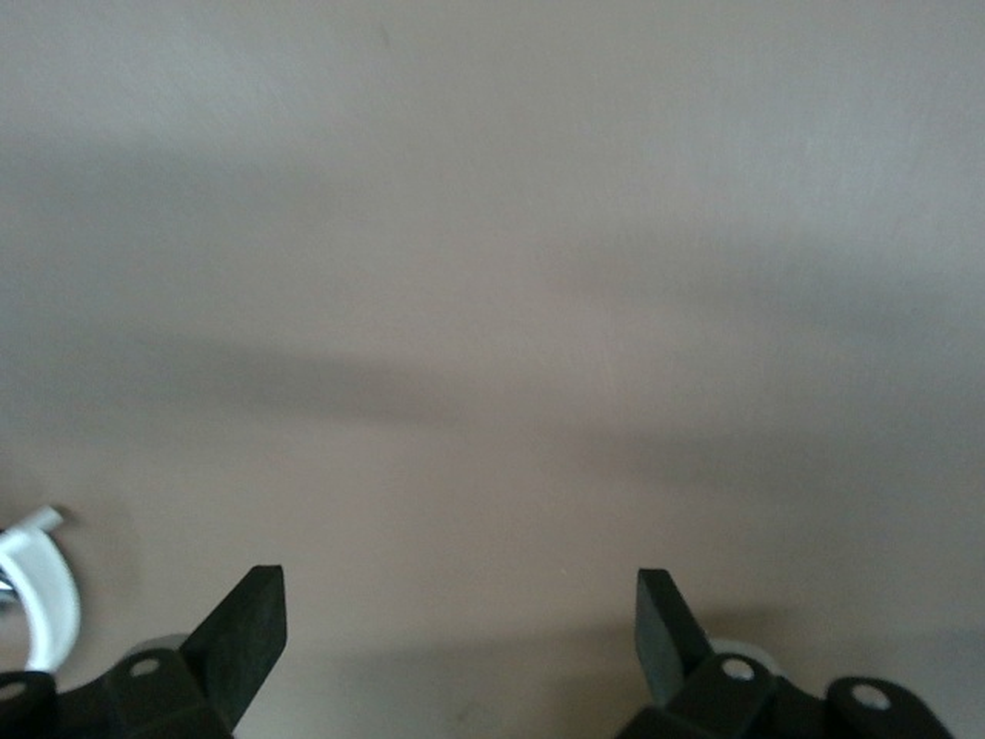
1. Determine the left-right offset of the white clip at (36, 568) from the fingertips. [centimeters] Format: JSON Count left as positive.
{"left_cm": 24.3}
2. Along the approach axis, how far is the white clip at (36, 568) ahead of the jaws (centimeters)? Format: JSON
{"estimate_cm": 15.6}
